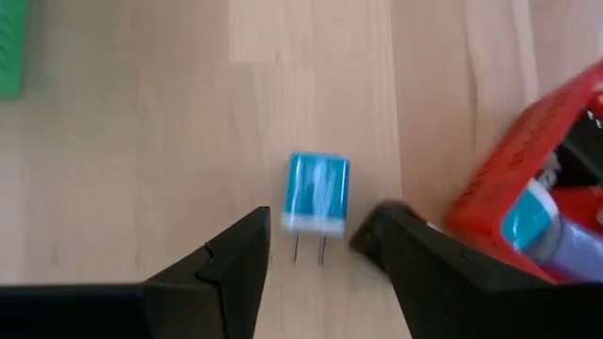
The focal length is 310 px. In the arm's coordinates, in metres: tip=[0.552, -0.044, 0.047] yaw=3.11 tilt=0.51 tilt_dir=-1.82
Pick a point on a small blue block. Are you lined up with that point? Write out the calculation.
Small blue block: at (315, 208)
Going straight down, the gripper lands at: (318, 217)
Error right in the image: about -0.002 m
Error up in the image: about 0.004 m
Image right, in the arm's axes = (cos(yaw), sin(yaw)) = (cos(3.11), sin(3.11)) = (-1.000, 0.032)
Image up, in the arm's axes = (-sin(yaw), cos(yaw)) = (-0.032, -1.000)
Move = error right * image right + error up * image up = -0.002 * (-1.000, 0.032) + 0.004 * (-0.032, -1.000) = (0.002, -0.004) m
Target = tip + move = (0.552, -0.044) + (0.002, -0.004) = (0.554, -0.048) m
Distance to move = sqrt(0.002^2 + (-0.004)^2) = 0.004 m
Lined up (within 0.02 m)? 0.004 < 0.02, so yes
